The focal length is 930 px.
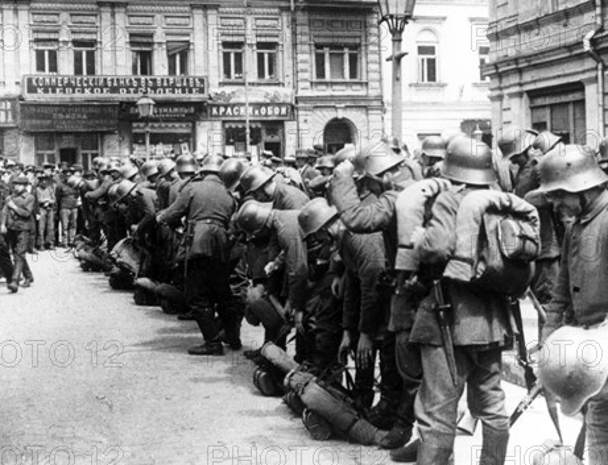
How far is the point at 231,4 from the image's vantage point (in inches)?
1439

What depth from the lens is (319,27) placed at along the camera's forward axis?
37.3 m

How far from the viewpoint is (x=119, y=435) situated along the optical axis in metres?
7.25

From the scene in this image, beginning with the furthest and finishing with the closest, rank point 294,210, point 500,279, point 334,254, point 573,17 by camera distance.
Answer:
point 573,17 > point 294,210 > point 334,254 > point 500,279

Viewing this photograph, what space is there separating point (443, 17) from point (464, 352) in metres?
34.2

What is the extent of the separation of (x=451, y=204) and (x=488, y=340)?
0.80 meters

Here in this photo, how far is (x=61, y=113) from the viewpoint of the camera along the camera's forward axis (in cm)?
3474

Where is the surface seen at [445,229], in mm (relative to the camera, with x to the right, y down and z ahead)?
(798, -15, 5253)

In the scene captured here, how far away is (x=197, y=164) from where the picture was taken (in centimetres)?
1416

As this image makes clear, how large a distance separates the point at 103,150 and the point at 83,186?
14.3 meters

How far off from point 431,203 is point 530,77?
1508 centimetres

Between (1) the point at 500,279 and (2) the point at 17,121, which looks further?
(2) the point at 17,121

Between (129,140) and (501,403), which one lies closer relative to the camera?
(501,403)

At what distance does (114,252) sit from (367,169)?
9.67 metres

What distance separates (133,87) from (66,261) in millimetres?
15357

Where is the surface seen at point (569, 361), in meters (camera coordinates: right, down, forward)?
(1.06, 0.52, 3.70)

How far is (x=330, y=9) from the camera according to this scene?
1464 inches

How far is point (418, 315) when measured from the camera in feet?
17.8

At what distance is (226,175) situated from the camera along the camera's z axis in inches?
449

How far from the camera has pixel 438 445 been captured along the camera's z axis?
5199 millimetres

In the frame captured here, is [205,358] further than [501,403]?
Yes

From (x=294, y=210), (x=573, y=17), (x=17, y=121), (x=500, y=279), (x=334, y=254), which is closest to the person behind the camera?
(x=500, y=279)

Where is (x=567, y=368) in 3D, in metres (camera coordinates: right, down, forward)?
(1.05, 0.54, 3.70)
